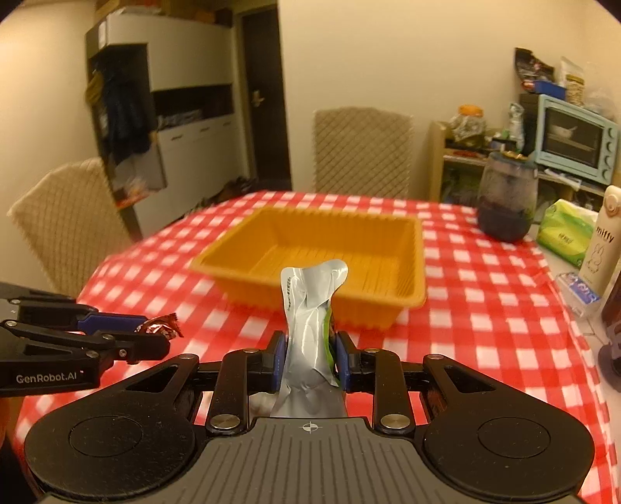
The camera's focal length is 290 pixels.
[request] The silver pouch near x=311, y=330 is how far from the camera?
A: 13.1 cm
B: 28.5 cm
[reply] A
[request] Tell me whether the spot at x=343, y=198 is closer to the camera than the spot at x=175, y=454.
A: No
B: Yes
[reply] A
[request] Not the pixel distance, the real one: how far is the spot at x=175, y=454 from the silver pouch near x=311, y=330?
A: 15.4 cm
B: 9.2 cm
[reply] B
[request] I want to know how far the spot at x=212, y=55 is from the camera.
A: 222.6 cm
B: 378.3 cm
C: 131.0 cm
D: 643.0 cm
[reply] A
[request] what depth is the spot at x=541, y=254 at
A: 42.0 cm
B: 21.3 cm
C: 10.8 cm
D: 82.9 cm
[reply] A
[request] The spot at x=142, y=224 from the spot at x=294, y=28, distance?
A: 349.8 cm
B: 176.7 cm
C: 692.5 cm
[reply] B
